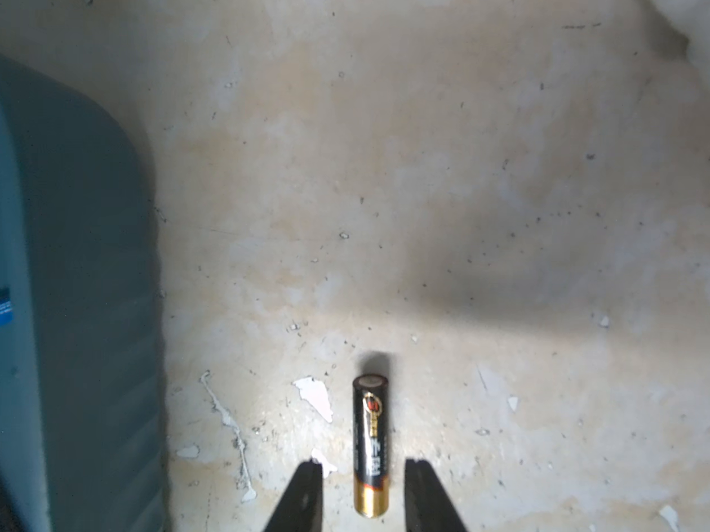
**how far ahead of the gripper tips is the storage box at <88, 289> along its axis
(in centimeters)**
3.2 cm

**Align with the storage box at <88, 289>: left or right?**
left

